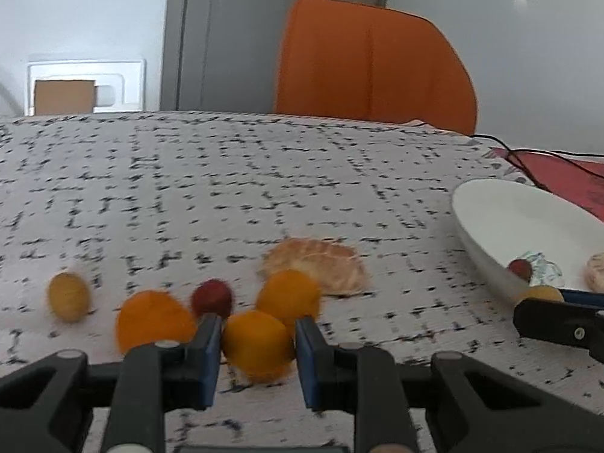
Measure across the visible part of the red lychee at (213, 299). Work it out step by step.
Real span ≈ 2.5 cm
Opposite edges: (189, 300), (233, 299)
Apparent span = √((233 - 189)² + (300 - 299)²) = 44 px
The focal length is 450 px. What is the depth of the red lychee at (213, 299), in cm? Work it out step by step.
Distance = focal length × real span / apparent span = 450 × 2.5 / 44 = 25.6 cm
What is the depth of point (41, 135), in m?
0.44
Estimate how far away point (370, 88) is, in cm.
86.9
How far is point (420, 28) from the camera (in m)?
0.87
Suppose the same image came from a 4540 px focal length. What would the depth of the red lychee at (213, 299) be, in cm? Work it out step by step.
Distance = focal length × real span / apparent span = 4540 × 2.5 / 44 = 258.0 cm
